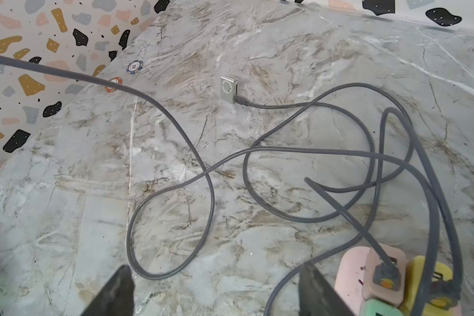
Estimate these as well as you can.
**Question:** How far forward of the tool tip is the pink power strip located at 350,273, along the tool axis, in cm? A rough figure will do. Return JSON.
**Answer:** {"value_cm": 12}

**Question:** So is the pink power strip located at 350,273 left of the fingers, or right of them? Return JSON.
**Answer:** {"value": "right"}

